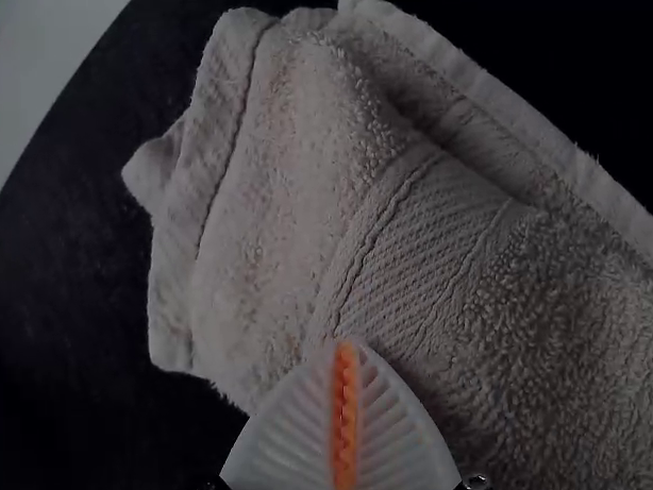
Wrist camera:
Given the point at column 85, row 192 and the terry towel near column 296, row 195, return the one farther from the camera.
The point at column 85, row 192.

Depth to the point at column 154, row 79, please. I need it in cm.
It's about 27.5 centimetres away.

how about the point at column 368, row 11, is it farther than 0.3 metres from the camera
No.

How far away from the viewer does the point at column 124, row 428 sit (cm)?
Depth: 21.5 centimetres.

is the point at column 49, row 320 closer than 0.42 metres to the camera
Yes.

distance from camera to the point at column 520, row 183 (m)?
The camera is 0.147 metres from the point at column 520, row 183.

